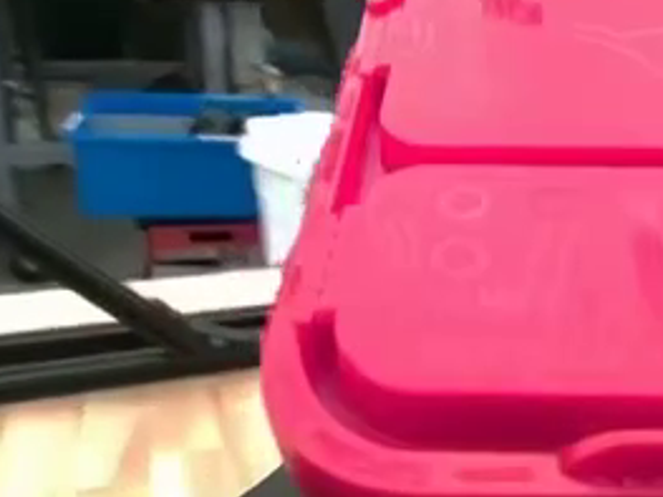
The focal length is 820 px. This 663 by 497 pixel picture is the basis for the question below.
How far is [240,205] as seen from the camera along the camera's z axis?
2.075 metres

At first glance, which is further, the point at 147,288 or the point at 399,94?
the point at 147,288

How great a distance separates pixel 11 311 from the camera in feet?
2.560

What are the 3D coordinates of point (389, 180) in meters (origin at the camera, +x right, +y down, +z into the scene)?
(0.004, -0.005, 0.060)

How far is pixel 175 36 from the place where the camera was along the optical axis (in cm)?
328.9

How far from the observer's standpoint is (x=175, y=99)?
7.533 ft

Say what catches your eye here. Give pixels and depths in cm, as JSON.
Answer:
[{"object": "red lid", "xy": [654, 293], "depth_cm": 4.9}]

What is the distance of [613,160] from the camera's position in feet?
0.197

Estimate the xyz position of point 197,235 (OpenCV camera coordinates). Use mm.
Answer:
(-315, -30, 2125)

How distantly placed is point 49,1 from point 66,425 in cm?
286.0

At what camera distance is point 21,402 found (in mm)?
657

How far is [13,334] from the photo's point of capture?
71.6cm

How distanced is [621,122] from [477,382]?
0.027 metres

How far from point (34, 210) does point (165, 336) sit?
2098 mm

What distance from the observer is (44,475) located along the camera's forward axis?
57.9 centimetres

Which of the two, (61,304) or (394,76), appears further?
(61,304)

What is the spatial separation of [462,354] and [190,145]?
2.006 m

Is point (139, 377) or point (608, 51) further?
point (139, 377)
